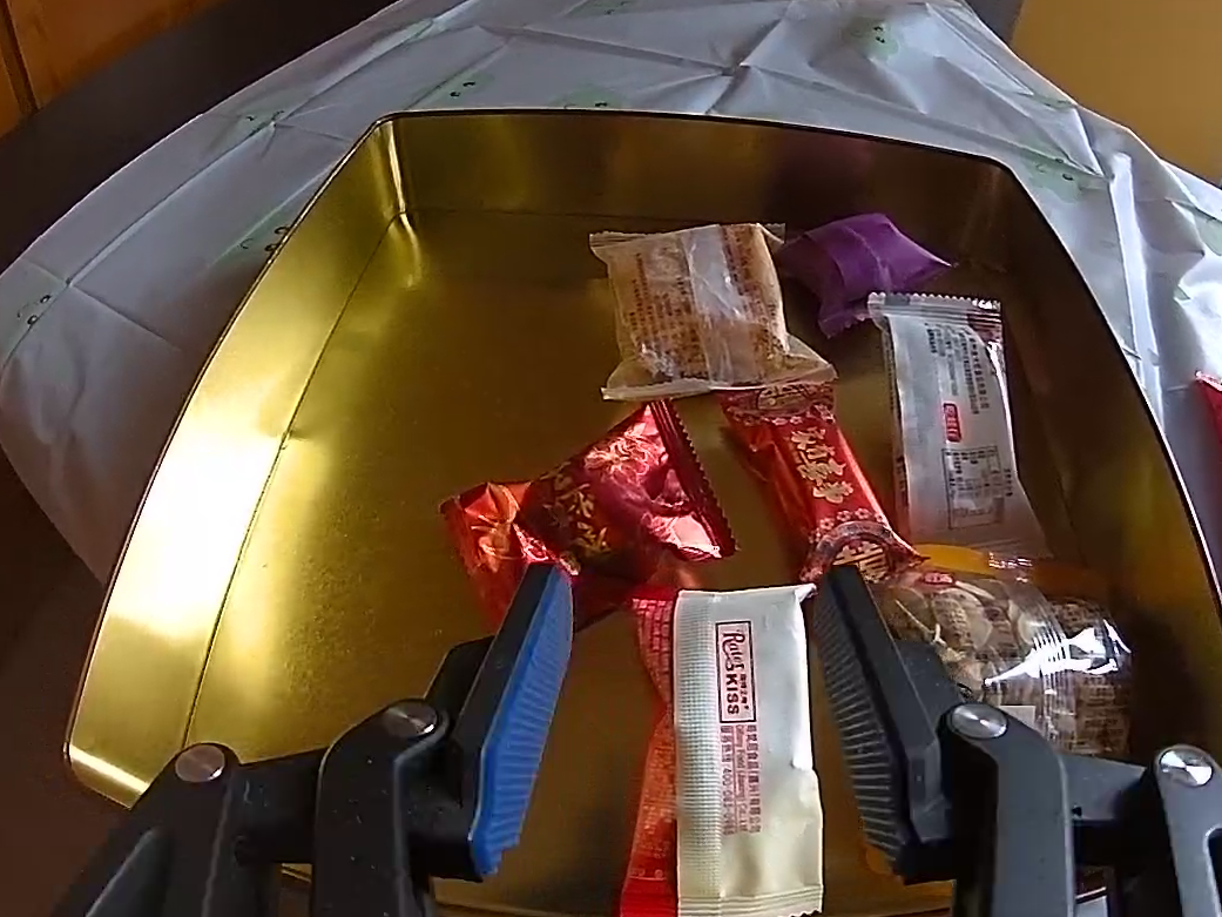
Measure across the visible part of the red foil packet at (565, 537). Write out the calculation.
Physical span ≈ 7.0 cm
Edge pixels: (473, 581), (702, 472)
Apparent span = √((702 - 473)² + (581 - 472)²) = 254 px
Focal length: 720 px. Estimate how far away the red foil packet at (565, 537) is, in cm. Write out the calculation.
Distance from the camera = focal length · physical span / apparent span = 720 · 7.0 / 254 = 19.8 cm
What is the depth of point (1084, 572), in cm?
18.9
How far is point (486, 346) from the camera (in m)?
0.254
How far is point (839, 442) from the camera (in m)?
0.207
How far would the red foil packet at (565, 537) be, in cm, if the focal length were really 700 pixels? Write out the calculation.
Distance from the camera = focal length · physical span / apparent span = 700 · 7.0 / 254 = 19.3 cm
